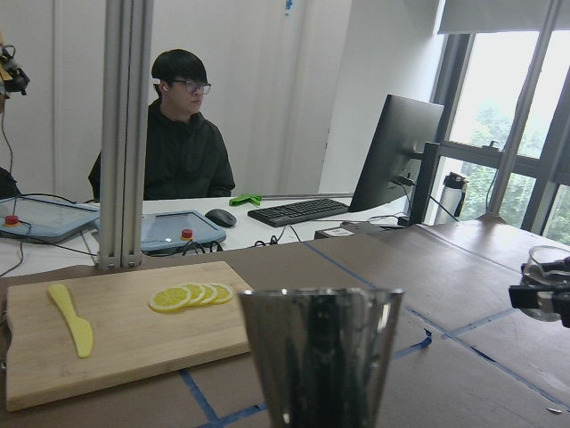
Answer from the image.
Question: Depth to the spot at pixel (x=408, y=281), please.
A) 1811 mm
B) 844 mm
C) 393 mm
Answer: B)

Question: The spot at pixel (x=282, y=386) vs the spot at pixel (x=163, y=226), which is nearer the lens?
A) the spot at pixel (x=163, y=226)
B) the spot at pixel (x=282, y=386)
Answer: B)

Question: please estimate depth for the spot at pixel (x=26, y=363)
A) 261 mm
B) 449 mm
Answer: B)

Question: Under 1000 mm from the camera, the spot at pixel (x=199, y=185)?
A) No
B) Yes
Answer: A)

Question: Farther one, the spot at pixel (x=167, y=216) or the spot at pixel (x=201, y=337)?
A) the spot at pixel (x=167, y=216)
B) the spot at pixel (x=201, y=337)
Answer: A)

